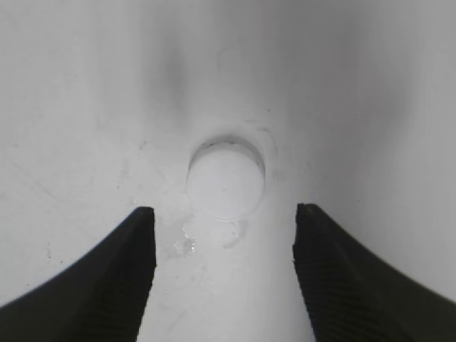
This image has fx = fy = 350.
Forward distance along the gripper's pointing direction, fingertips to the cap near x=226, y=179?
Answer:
4.7cm
